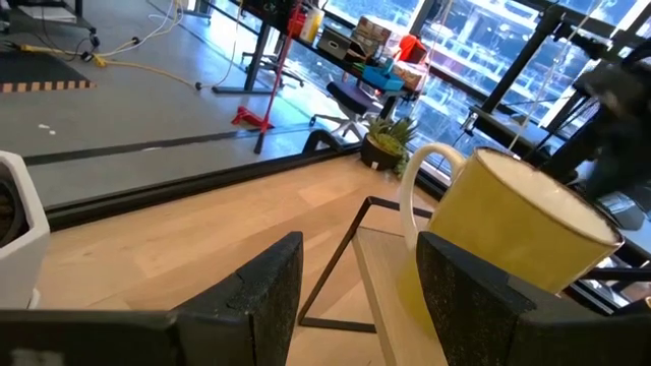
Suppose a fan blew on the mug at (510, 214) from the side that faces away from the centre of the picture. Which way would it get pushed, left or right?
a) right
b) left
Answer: b) left
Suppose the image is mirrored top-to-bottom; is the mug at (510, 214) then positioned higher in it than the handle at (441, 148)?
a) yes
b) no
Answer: a) yes
